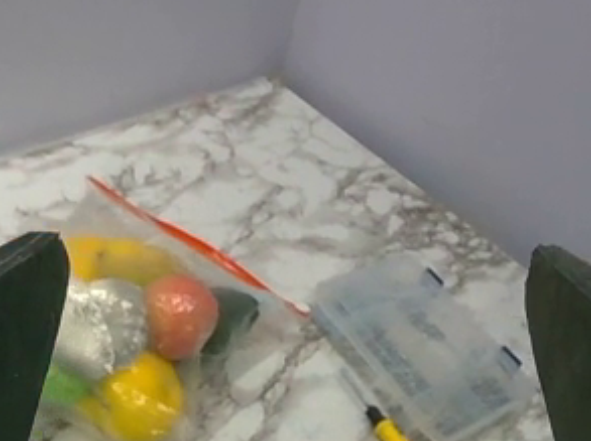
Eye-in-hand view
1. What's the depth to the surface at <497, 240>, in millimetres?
1026
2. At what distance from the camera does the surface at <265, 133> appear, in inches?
41.4
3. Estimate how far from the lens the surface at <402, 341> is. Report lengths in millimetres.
793
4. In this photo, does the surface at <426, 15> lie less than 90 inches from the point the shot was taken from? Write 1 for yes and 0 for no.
1
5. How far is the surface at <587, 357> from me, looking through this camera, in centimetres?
11.4
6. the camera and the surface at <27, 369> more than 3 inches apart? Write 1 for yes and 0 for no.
1
